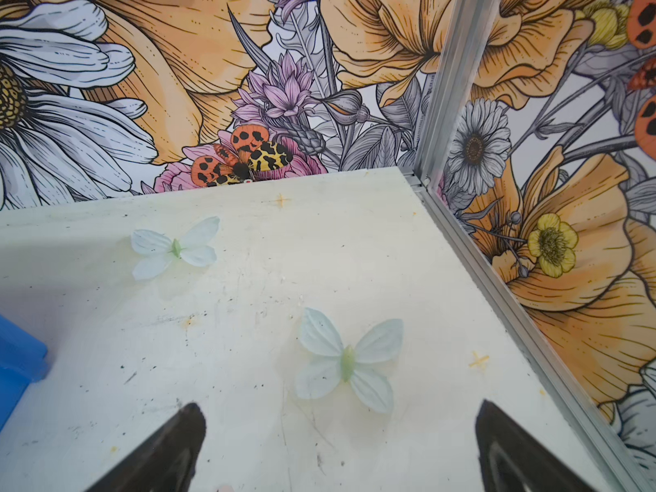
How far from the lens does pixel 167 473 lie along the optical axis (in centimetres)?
7.4

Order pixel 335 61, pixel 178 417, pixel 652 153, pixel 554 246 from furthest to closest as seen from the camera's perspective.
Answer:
pixel 335 61 > pixel 554 246 > pixel 652 153 > pixel 178 417

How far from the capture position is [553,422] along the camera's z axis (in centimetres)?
21.5

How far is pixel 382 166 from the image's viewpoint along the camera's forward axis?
0.497 metres

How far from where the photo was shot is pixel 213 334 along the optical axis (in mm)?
267

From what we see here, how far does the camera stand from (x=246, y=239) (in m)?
0.353

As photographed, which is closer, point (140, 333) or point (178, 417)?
point (178, 417)

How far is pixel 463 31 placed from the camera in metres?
0.362

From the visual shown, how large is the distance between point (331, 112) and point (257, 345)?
0.320m

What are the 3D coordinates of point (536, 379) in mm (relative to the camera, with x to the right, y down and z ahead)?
(191, 114, 238)

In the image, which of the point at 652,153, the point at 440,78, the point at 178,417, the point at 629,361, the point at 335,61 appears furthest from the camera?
the point at 440,78

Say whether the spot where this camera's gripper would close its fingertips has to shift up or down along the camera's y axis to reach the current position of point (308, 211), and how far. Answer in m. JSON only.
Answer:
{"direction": "up", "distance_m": 0.098}

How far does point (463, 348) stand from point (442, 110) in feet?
1.077

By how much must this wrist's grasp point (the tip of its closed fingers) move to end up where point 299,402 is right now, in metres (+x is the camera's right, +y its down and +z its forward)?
(-0.026, 0.068, 0.136)

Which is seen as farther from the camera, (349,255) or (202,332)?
(349,255)

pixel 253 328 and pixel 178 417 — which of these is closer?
pixel 178 417

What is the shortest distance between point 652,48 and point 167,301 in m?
0.460

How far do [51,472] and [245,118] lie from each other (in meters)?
0.381

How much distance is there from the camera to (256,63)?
0.353 meters

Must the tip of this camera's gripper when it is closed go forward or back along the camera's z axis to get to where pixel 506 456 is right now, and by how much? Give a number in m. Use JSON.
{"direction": "back", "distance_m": 0.022}

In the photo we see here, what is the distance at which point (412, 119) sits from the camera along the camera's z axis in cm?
44.9

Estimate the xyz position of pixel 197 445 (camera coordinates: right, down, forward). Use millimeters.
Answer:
(-43, 62, 90)

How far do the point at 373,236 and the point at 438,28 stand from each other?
0.273 m

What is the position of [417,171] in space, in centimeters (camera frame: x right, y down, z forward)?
(16.1, -12.2, 49.1)

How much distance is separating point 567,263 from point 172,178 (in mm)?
520

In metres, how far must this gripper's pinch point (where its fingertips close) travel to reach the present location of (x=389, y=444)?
0.153

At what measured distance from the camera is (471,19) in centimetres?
35.2
